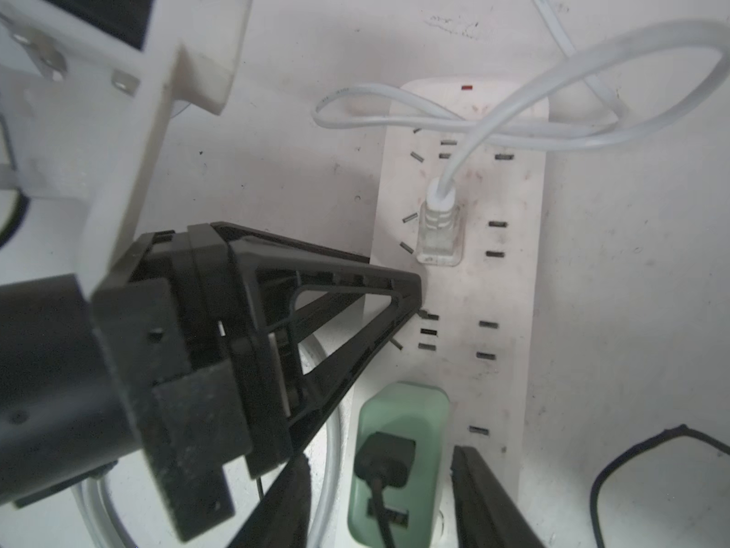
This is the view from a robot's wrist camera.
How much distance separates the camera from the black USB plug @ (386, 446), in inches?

3.8 inches.

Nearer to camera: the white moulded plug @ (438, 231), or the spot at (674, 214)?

The white moulded plug @ (438, 231).

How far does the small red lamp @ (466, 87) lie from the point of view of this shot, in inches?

6.5 inches.

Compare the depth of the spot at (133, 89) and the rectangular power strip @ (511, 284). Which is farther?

The rectangular power strip @ (511, 284).

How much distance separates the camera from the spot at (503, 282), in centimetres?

14.7 centimetres.

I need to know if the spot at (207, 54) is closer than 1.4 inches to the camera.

No.

